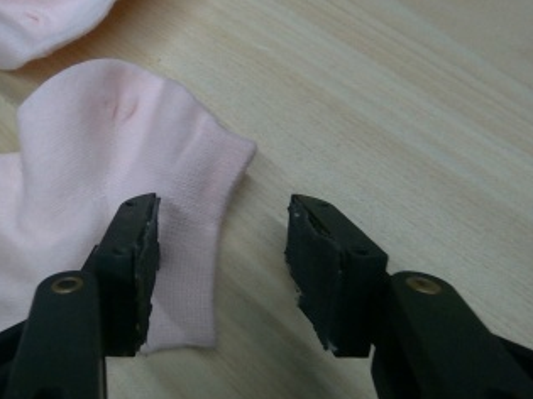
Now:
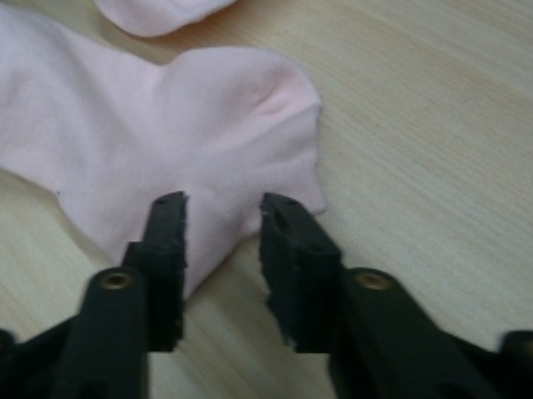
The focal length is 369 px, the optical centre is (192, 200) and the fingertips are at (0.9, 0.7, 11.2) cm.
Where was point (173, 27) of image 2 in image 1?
[21, 63]
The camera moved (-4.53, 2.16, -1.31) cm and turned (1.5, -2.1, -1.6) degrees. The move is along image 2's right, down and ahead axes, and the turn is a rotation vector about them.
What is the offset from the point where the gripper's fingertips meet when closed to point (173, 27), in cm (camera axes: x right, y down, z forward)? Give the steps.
Match in image 1: (21, 63)
Lens distortion: small
Without the rotation = (21, 63) rotated by (-1.5, 2.1, 1.6) degrees = (42, 72)
Shift in x = 42 - 173 = -131 px
Pixels from centre = 42 - 192 = -150 px
Depth = (focal length * move right - pixels from centre * move ahead) / shift = (369 * (-4.53) - (-150) * (-1.31)) / (-131) = (-1671.57 - 196.5) / (-131) = -1868.07 / (-131) = 14.3 cm
Right of the camera = (x - centre x) * depth / focal length = (173 - 192) * 14.3 / 369 = -0.7 cm
Down from the camera = (y - centre y) * depth / focal length = (27 - 200) * 14.3 / 369 = -6.7 cm
From the fingertips = (right, down, depth) - fingertips = (-0.7, -6.7, 14.3) - (0.9, 0.7, 11.2) = (-1.6, -7.4, 3.1) cm
Would the fingertips close on that exact spot? no
